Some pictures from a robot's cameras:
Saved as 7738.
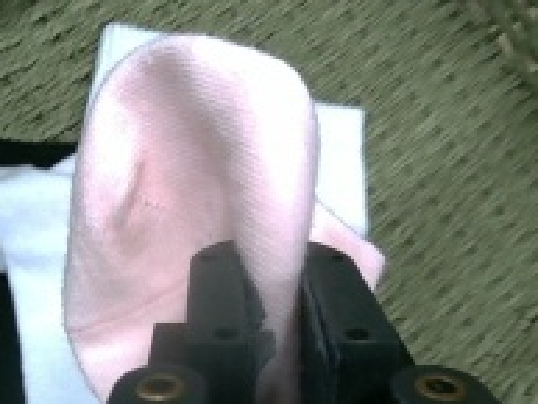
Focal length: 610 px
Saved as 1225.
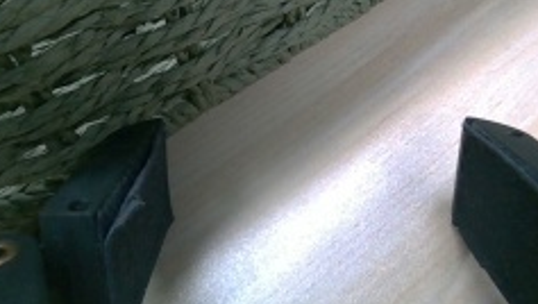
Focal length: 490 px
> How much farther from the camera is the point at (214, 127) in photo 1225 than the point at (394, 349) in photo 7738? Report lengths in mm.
38 millimetres
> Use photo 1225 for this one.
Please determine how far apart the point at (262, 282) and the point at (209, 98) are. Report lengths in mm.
43 millimetres
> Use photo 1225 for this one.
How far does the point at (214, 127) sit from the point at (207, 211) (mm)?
21 millimetres
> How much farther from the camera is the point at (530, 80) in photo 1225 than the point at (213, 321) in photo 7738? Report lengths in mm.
43 millimetres
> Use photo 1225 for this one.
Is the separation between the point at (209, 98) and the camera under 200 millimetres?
Yep
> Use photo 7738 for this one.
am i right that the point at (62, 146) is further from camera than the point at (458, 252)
Nope
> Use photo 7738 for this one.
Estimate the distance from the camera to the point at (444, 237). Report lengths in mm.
282 millimetres
